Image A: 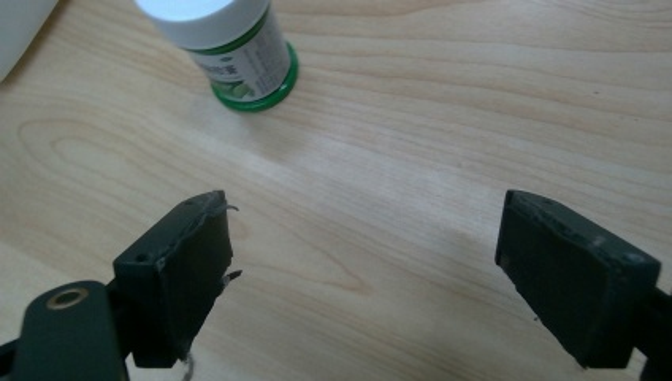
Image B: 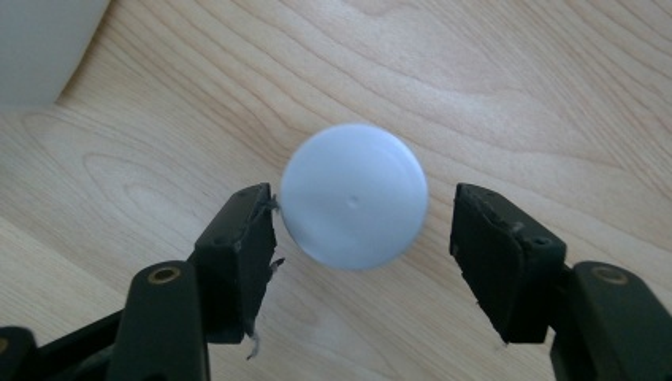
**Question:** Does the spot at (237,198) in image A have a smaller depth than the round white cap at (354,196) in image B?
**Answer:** No

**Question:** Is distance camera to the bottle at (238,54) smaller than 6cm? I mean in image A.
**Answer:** No

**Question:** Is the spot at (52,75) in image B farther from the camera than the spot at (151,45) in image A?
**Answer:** No

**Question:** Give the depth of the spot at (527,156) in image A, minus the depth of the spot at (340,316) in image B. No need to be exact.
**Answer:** -3cm

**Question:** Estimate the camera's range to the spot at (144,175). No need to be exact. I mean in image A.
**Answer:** Approximately 14cm

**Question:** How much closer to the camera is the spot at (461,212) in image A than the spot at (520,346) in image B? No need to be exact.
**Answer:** 3cm

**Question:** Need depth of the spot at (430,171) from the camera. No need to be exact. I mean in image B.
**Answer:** Approximately 14cm

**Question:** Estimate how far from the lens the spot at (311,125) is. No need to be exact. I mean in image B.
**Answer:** Approximately 14cm

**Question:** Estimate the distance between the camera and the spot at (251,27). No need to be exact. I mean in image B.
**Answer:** Approximately 13cm

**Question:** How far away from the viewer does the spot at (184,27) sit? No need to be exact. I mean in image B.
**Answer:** Approximately 13cm

